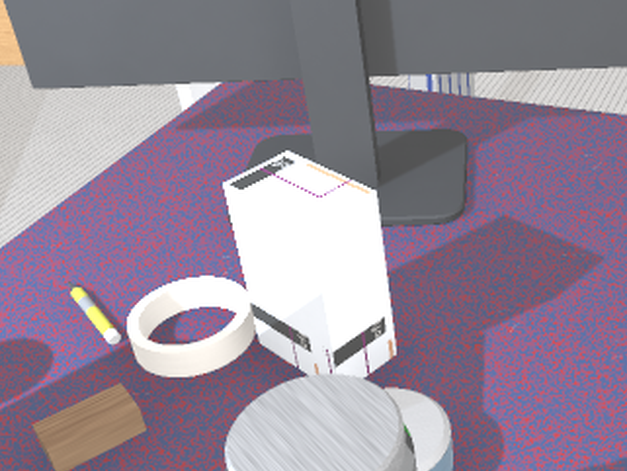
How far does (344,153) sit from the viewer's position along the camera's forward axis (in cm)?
88.5

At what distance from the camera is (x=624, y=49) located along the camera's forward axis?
80.8cm

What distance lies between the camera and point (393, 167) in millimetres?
927

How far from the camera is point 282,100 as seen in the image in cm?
110.9

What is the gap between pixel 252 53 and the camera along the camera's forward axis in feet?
2.863

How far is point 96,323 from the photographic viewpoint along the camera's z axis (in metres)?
0.789

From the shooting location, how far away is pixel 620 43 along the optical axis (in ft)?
2.644
